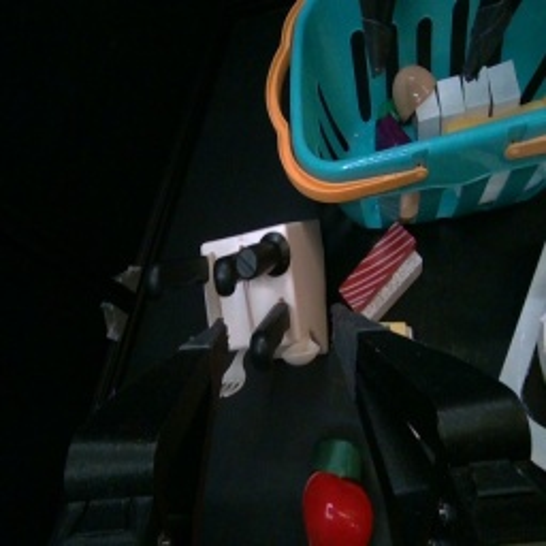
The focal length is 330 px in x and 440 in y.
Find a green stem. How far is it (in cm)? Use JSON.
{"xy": [342, 459], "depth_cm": 26.6}
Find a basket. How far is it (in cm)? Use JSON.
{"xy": [342, 190], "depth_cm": 24.4}
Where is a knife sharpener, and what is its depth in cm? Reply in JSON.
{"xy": [274, 293], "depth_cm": 24.5}
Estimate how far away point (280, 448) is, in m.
0.321
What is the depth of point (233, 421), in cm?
34.6
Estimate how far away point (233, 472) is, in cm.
33.0
